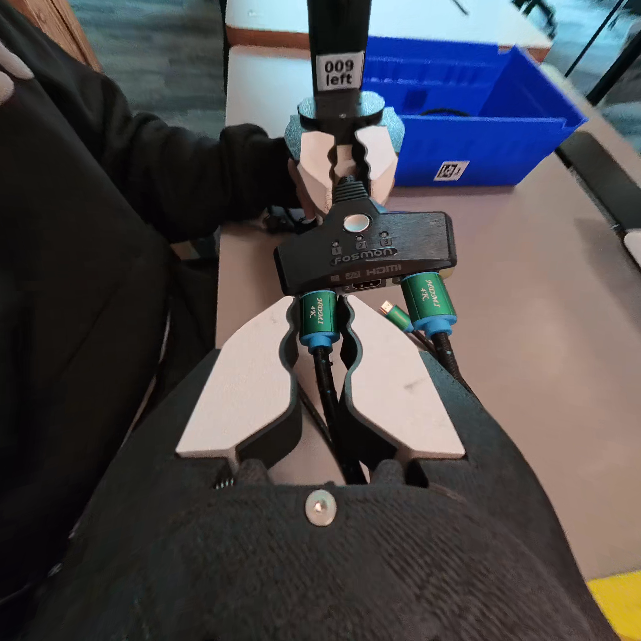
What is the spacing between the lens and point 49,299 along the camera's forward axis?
20.5 centimetres

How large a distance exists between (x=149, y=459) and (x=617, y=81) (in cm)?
314.1

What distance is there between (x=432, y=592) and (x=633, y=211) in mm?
663

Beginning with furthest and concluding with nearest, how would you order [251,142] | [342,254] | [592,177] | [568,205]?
[592,177], [568,205], [251,142], [342,254]

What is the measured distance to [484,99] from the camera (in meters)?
0.488

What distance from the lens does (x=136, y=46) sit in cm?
195.7

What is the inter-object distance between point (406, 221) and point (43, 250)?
257 mm

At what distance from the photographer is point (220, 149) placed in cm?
30.1

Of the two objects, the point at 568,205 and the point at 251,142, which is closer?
the point at 251,142

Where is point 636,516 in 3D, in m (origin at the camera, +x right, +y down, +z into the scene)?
(0.286, 0.177, 0.243)

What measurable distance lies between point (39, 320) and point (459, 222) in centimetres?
47.5

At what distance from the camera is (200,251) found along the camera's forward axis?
0.475 meters

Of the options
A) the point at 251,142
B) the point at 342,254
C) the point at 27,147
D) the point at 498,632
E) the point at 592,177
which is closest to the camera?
the point at 498,632

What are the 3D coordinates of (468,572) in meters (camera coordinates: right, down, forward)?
(0.024, 0.040, 0.043)

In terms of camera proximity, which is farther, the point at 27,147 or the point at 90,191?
the point at 90,191

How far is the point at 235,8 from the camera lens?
58.7 centimetres

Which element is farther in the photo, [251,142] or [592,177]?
[592,177]

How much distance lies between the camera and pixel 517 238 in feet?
1.266

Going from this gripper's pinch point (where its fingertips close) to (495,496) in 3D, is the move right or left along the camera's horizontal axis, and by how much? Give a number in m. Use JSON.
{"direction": "right", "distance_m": 0.036}

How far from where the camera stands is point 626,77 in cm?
178.1

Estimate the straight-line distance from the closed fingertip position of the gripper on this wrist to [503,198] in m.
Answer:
0.439

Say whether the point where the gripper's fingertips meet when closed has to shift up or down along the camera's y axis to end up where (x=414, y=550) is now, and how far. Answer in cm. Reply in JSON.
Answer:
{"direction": "down", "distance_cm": 4.6}

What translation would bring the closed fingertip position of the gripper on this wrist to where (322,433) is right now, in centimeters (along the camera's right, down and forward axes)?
(0.1, 11.4, 10.7)

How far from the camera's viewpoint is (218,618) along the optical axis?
38 millimetres

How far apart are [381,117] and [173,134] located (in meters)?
0.235

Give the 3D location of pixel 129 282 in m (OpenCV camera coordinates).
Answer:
(-0.183, -0.036, 0.257)

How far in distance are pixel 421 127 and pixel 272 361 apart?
14.38 inches
